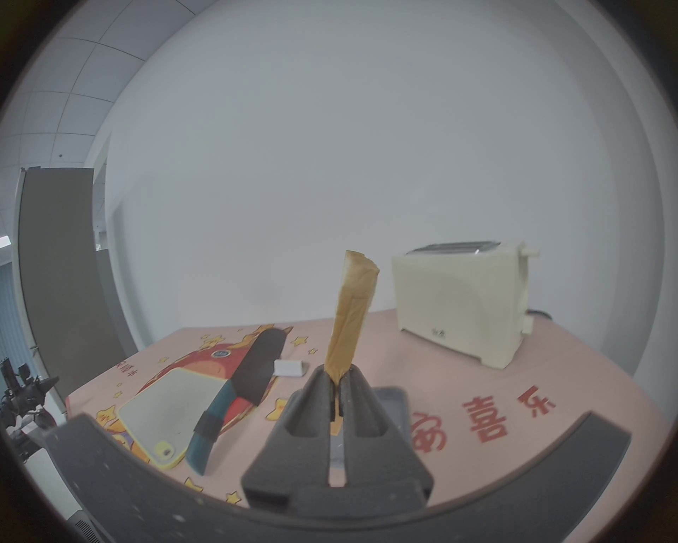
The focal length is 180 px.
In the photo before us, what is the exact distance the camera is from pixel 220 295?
57.7 cm

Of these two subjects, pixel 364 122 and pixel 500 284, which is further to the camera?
pixel 364 122

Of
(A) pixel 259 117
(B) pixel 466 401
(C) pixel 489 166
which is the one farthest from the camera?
(A) pixel 259 117

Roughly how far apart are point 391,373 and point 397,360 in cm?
3.0

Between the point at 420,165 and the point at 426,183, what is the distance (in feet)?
0.161

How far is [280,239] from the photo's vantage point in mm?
497

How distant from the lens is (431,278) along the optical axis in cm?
26.5

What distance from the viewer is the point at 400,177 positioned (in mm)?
411

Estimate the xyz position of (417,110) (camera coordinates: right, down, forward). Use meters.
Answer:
(0.207, -0.418, 0.363)

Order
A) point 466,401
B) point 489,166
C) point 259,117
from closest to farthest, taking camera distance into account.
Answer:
point 466,401 → point 489,166 → point 259,117

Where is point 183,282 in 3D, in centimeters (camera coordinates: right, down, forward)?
(-63.0, 4.9, 60.9)

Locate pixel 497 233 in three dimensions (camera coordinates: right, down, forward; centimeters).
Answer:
(41.1, -9.6, 38.2)

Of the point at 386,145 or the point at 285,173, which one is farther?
the point at 285,173

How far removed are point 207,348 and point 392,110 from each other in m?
0.830

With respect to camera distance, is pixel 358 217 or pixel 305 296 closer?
pixel 358 217

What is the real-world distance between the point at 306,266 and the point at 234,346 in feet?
0.960

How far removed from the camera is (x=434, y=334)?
0.280 metres

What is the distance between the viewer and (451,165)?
379 millimetres

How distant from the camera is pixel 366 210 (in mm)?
442

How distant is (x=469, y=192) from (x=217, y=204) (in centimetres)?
73.7

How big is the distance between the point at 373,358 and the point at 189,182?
2.638ft

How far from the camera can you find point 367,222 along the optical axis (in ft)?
1.465

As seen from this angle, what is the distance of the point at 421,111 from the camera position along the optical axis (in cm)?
36.2
